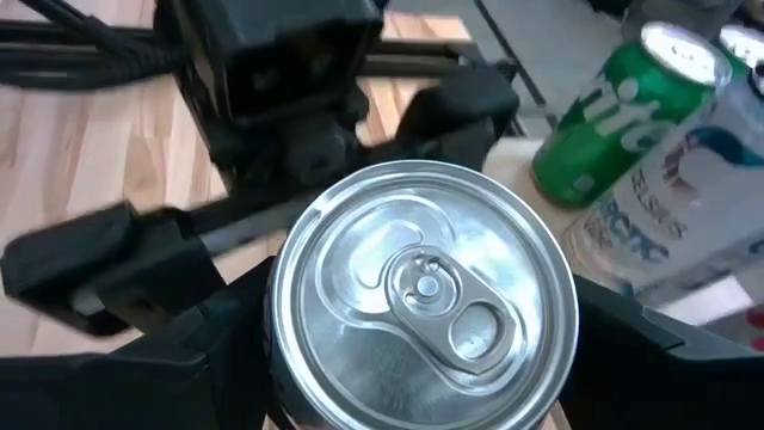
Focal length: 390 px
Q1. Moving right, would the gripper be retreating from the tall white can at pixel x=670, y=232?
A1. no

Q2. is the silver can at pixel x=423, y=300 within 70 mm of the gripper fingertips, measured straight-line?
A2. yes

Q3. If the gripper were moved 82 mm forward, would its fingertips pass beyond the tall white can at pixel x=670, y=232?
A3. yes

